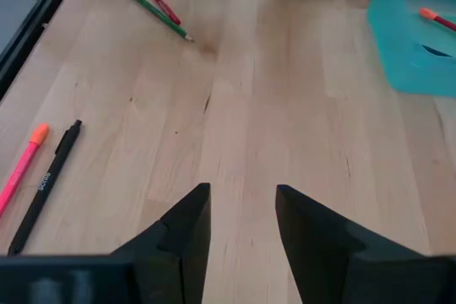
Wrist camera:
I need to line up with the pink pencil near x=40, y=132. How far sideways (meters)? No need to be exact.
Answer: 0.19 meters left, more or less.
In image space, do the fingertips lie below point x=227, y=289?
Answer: No.
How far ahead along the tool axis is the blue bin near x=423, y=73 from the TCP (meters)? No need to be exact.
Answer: 0.24 meters from the fingertips.
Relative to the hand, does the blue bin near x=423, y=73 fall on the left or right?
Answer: Confirmed: right.
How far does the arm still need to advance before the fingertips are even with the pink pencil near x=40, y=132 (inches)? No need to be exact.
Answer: The pink pencil near x=40, y=132 is 7 inches ahead.
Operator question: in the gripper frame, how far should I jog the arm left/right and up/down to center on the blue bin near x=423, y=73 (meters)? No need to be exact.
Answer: It's 0.23 meters right and 0.03 meters up.
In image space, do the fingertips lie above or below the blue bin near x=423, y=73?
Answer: In the picture, the fingertips are below the blue bin near x=423, y=73.
